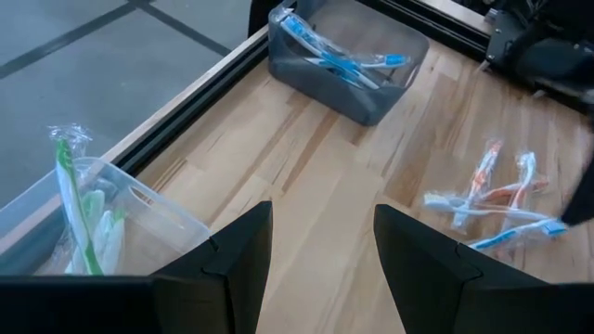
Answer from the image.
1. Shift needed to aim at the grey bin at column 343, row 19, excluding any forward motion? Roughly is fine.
59 mm right, 116 mm up
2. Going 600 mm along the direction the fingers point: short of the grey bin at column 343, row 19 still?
no
